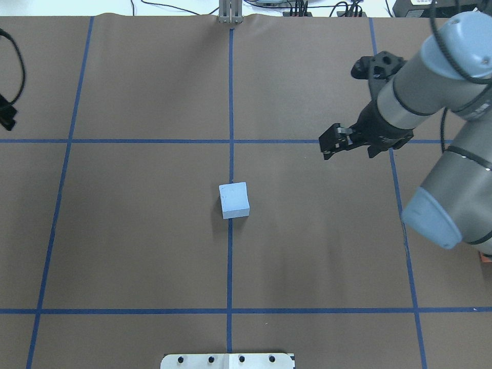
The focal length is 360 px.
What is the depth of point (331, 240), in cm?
81.7
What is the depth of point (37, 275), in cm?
78.1
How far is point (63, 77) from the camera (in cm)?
96.4
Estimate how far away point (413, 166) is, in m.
0.880
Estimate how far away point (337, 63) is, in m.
0.988
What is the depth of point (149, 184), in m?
0.859
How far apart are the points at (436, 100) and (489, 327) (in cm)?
58.9
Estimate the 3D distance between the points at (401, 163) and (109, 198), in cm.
71.3
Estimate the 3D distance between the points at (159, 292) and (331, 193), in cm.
45.1
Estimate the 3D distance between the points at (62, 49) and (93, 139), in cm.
30.1
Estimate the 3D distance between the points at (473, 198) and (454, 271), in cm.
45.9
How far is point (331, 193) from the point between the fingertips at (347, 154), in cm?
18.8
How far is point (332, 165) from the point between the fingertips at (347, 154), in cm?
19.7
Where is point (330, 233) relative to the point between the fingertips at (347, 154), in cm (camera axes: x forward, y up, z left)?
13.6, -17.1, -0.2
